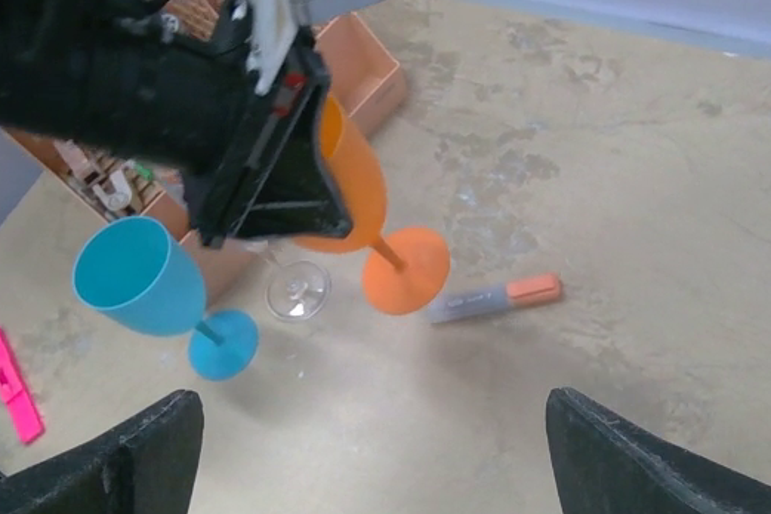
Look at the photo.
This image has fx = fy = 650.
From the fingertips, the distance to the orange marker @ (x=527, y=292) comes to 42.6 centimetres.
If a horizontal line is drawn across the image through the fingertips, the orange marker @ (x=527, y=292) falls above it.
